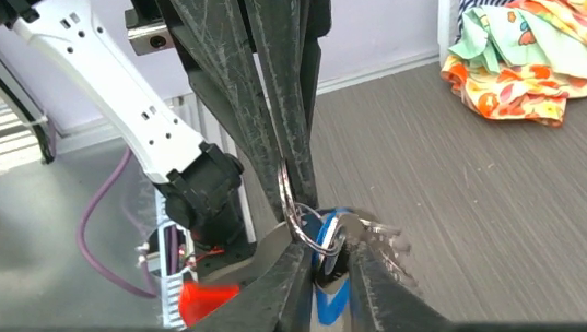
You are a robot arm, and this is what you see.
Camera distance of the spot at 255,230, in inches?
roughly 25.0 inches
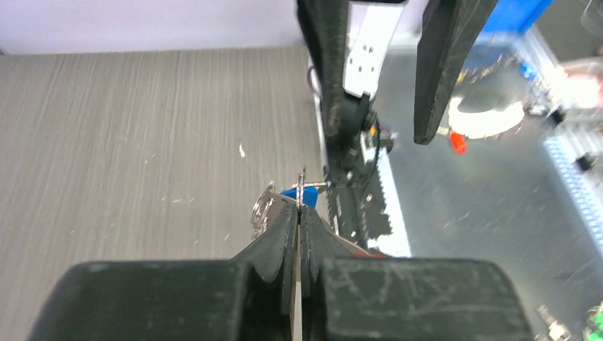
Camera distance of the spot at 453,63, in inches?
roughly 4.9 inches
